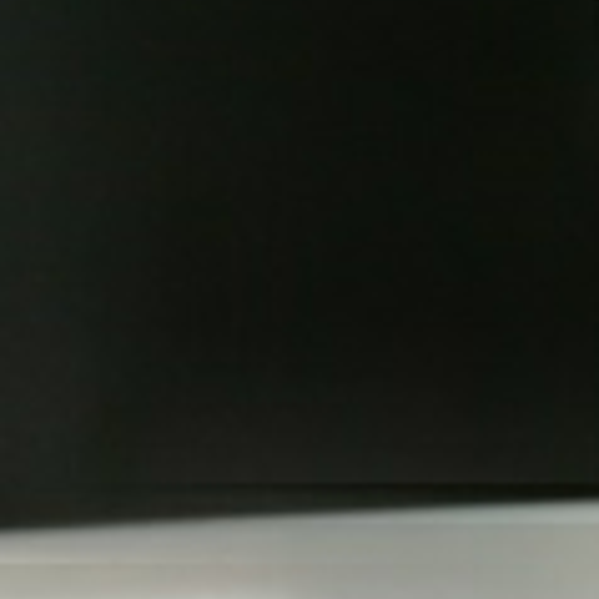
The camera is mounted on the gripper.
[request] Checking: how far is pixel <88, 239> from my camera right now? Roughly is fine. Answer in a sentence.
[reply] Pixel <88, 239> sits 139 mm from the camera.
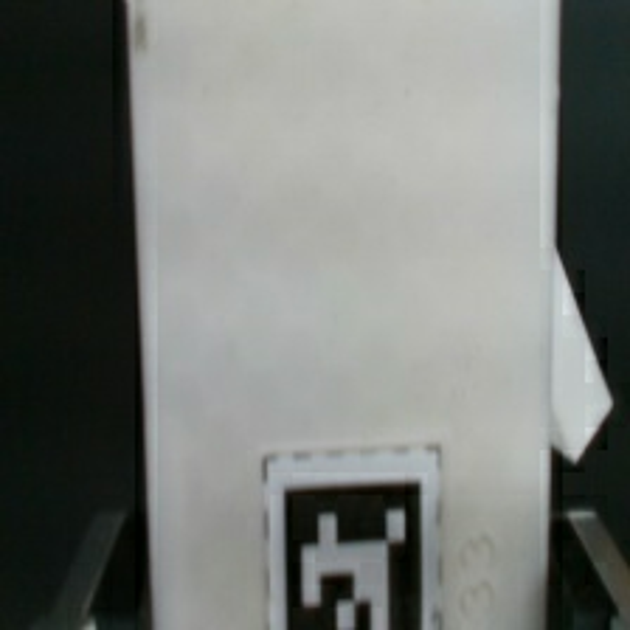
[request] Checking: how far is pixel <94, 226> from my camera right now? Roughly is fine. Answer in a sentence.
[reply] Pixel <94, 226> sits 222 mm from the camera.
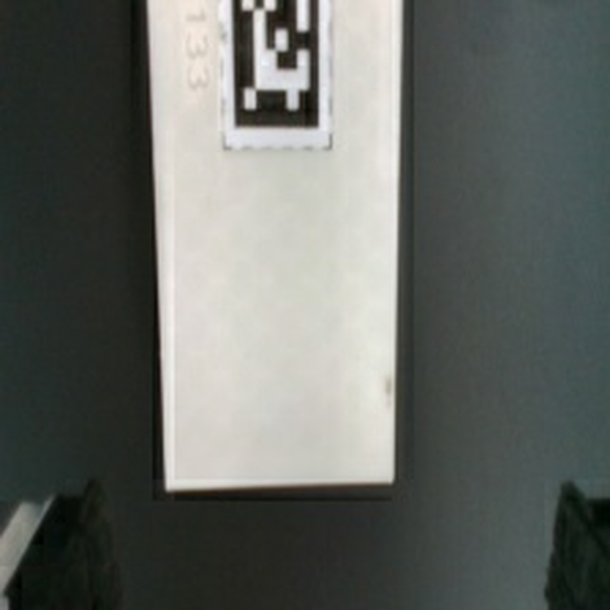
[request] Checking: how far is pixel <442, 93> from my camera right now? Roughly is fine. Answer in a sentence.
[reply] Pixel <442, 93> sits 133 mm from the camera.
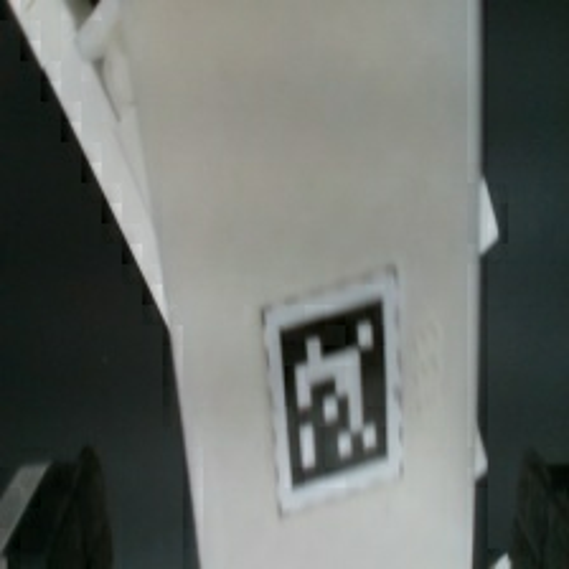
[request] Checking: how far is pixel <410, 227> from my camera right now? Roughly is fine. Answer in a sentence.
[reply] Pixel <410, 227> sits 76 mm from the camera.
